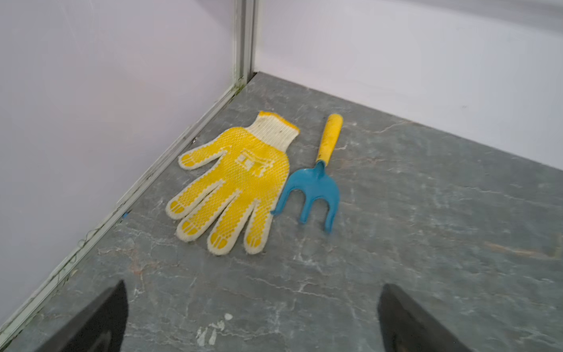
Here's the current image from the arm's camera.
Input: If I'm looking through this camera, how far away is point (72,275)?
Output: ~26.6 cm
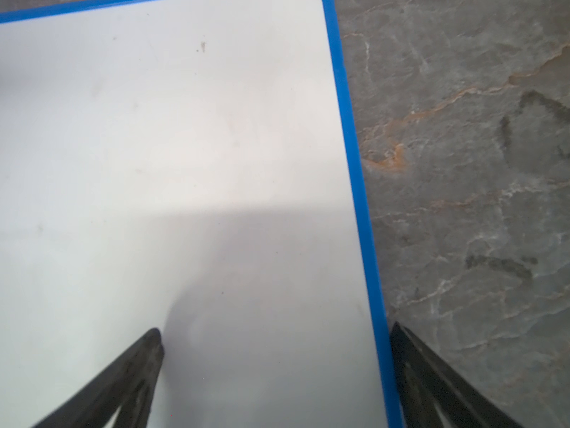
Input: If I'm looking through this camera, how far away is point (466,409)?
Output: ~6.6 cm
